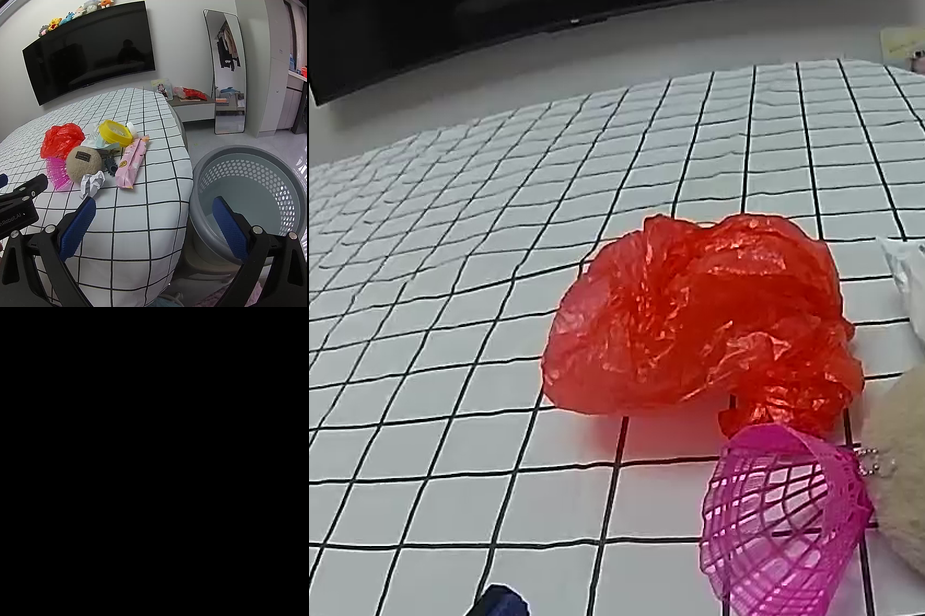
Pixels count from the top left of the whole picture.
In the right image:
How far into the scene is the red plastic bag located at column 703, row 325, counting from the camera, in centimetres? I'd say 23.9 cm.
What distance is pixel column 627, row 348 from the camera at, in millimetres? Close to 232 mm.
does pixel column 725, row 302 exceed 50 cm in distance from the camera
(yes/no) No
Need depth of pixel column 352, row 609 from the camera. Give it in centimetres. Depth: 24.0 cm.
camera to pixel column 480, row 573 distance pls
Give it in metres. That's 0.240 m.
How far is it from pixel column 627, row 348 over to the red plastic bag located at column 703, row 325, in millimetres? My estimate is 29 mm.
